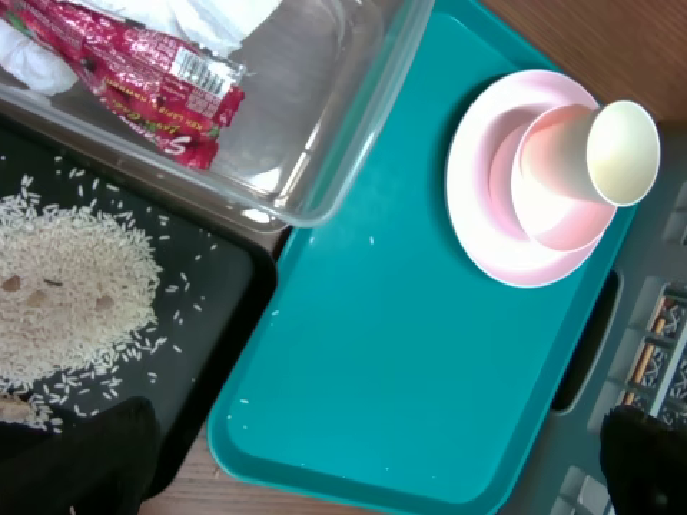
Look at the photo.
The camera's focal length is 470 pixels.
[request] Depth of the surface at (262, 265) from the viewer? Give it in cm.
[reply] about 34.8 cm
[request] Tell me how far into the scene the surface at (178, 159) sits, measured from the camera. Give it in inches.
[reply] about 10.9 in
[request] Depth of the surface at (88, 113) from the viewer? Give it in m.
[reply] about 0.296 m
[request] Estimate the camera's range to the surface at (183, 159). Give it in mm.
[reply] about 277 mm
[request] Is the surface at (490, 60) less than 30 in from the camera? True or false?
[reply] true
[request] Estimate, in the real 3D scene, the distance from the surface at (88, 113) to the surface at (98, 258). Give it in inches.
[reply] about 3.6 in
